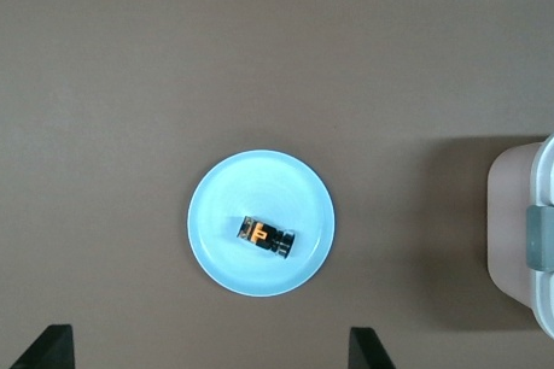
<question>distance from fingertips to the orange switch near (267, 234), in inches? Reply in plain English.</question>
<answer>16.0 inches away.</answer>
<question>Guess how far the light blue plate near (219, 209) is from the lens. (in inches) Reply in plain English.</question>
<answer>Close to 23.8 inches.</answer>
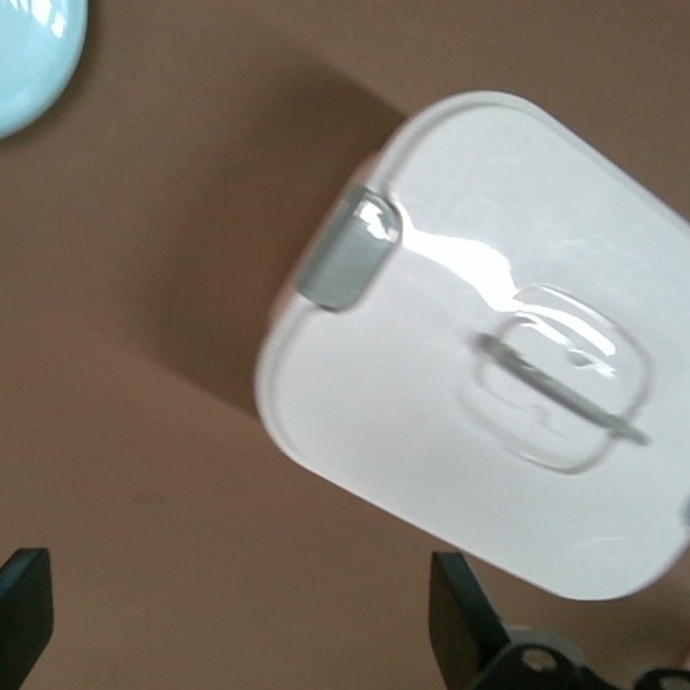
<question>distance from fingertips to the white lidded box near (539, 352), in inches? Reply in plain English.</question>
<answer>10.7 inches away.</answer>
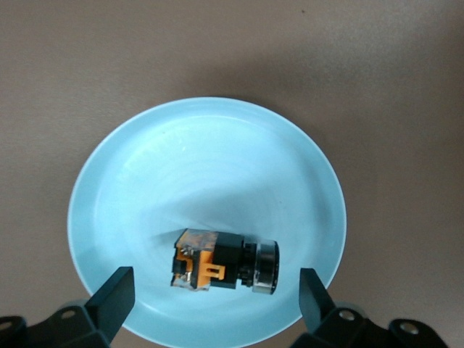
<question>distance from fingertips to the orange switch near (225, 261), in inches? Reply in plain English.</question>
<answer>0.5 inches away.</answer>
